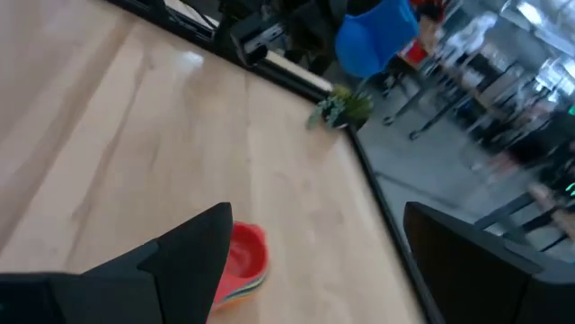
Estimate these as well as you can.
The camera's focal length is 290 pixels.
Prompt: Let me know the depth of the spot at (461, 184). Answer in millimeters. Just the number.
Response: 3797

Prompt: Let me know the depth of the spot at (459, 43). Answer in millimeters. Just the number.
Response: 3130

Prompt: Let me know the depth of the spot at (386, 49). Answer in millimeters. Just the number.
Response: 232

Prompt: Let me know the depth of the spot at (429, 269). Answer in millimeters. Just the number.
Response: 89

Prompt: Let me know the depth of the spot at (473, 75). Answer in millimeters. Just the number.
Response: 3389

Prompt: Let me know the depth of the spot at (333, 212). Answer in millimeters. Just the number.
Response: 519

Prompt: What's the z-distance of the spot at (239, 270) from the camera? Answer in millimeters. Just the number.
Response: 292

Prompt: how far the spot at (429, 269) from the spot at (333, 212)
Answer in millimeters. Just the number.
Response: 435

